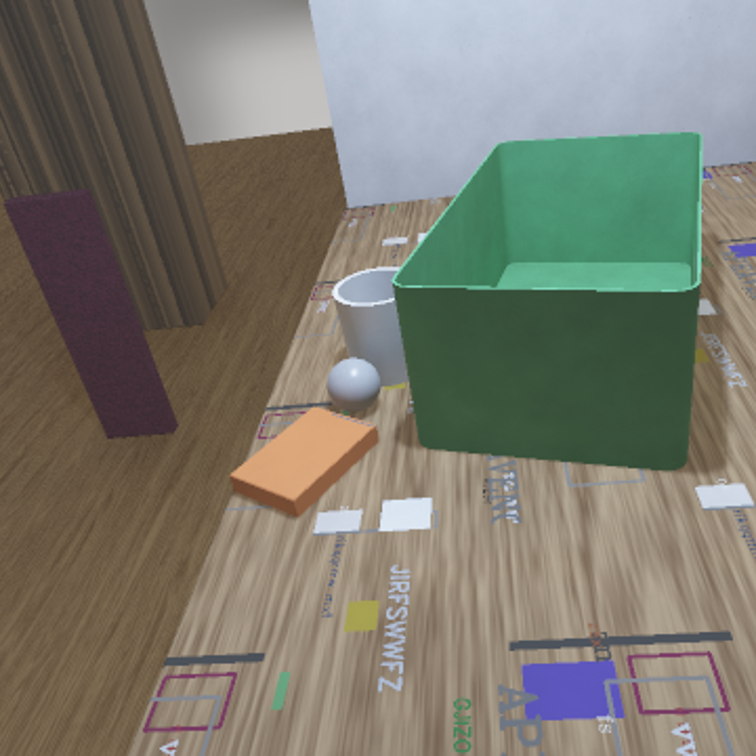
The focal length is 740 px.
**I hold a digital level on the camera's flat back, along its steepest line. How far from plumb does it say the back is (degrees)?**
31 degrees.

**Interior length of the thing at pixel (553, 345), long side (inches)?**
12.7 inches.

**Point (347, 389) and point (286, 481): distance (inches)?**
3.7 inches.

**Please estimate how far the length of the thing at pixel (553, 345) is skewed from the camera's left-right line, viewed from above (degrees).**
69 degrees.

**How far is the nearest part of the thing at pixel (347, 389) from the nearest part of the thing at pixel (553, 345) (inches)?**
1.6 inches.

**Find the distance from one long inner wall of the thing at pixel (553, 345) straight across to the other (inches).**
7.3 inches.

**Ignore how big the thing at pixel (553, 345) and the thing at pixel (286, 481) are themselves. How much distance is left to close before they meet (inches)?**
1.2 inches.

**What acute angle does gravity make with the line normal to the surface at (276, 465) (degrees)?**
0 degrees.

